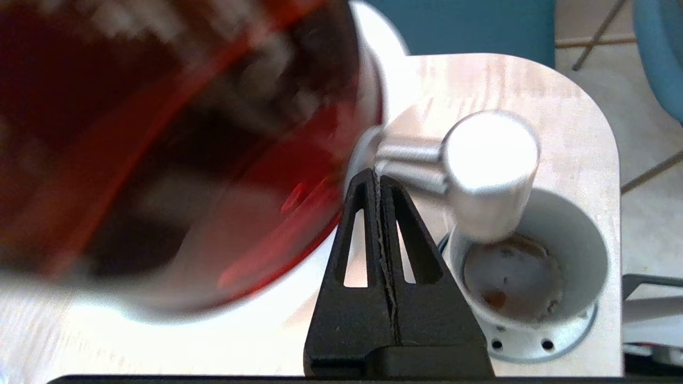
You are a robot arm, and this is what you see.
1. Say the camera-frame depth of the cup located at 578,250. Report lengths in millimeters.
201 millimeters
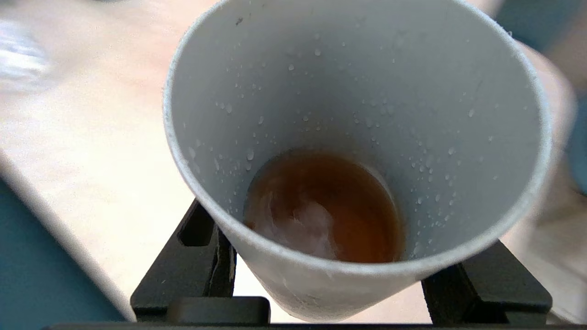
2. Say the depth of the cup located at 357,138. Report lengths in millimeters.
109 millimeters
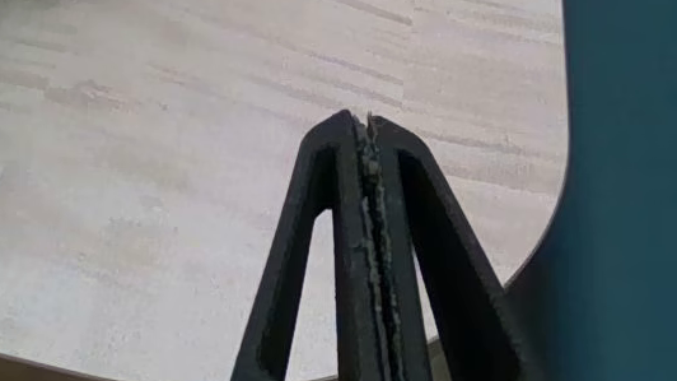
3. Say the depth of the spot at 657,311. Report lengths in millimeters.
715 millimeters
